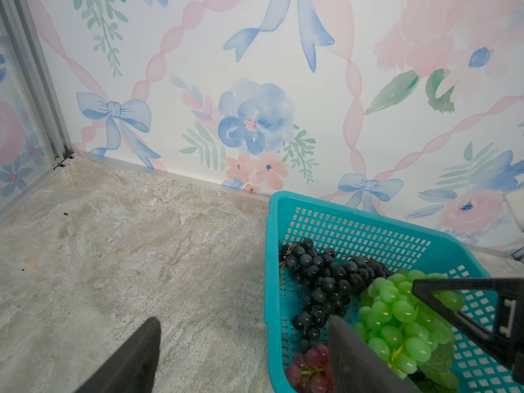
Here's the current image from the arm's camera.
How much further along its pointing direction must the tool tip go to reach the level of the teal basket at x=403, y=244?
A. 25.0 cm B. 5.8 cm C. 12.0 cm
A
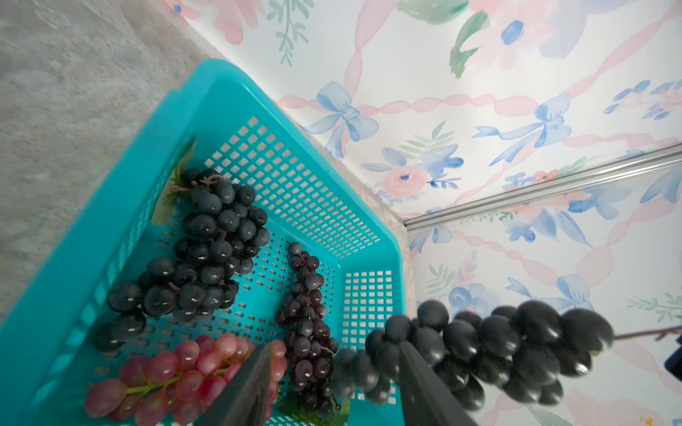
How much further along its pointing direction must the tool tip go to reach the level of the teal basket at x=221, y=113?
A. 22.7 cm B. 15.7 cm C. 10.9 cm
B
